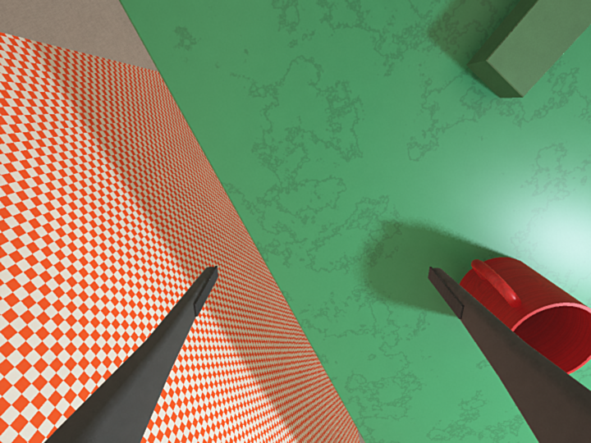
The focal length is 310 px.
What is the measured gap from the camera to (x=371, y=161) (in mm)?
314

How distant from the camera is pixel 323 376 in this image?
1111 millimetres

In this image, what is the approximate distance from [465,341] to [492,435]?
0.183m

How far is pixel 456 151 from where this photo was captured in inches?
12.24

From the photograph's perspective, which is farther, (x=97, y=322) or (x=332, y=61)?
(x=97, y=322)

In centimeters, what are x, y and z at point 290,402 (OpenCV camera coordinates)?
(-1.1, 42.7, 73.8)

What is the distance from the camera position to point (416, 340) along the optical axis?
392 millimetres

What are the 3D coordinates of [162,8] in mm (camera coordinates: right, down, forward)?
(-114, -182, 268)

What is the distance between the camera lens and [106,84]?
544 mm

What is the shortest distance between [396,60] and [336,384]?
388 millimetres

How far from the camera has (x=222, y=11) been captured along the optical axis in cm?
26.9

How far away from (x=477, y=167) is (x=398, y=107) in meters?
0.104

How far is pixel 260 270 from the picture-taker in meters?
0.928

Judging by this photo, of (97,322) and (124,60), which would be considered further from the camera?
(124,60)

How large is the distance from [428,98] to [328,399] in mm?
1037

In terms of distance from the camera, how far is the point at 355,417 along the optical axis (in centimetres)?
43.9

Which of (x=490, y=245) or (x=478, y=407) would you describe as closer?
(x=490, y=245)
